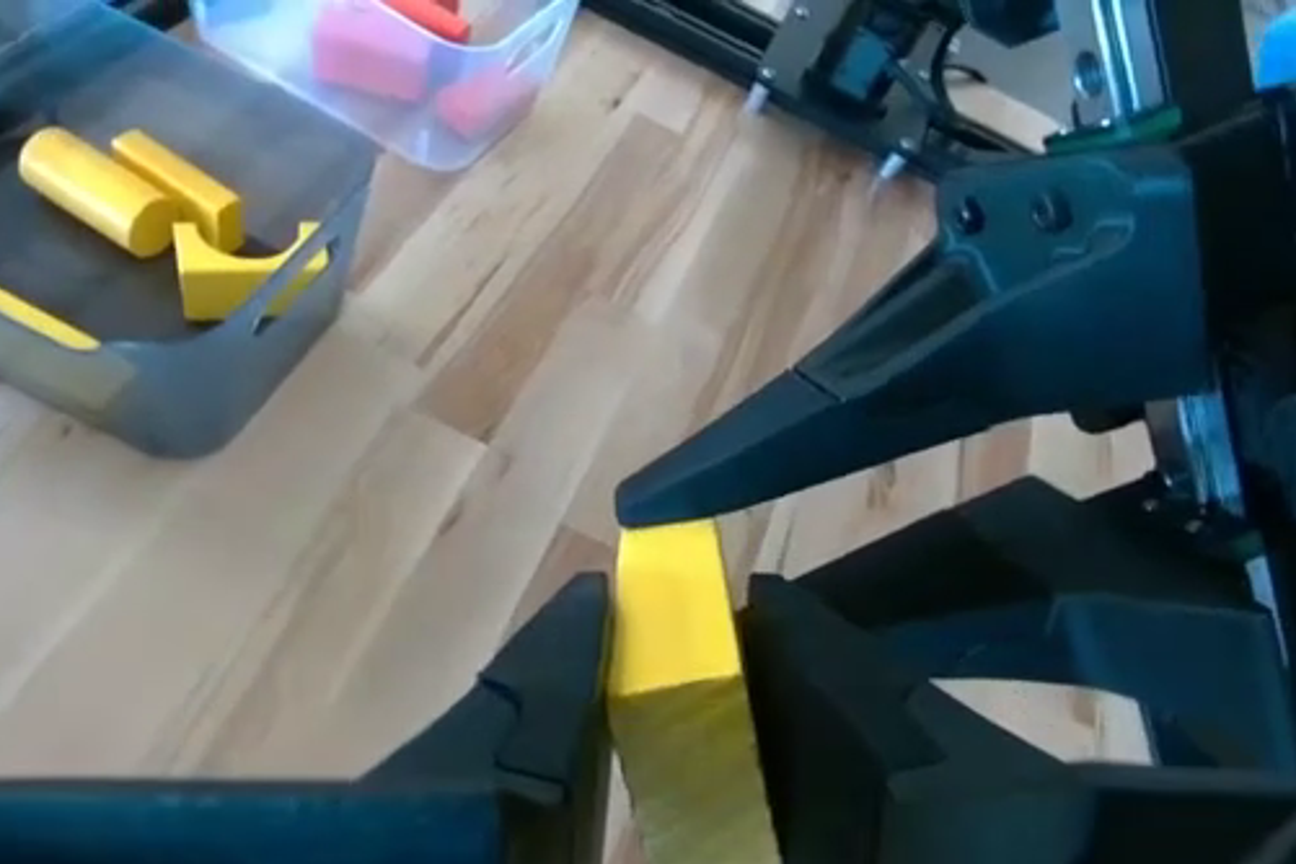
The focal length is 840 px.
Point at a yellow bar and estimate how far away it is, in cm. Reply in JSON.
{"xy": [681, 684], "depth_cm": 8.1}
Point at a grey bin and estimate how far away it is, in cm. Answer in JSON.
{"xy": [84, 288], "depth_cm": 35.9}
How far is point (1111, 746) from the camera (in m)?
0.39
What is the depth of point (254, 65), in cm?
46.7
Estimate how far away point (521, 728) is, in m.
0.07
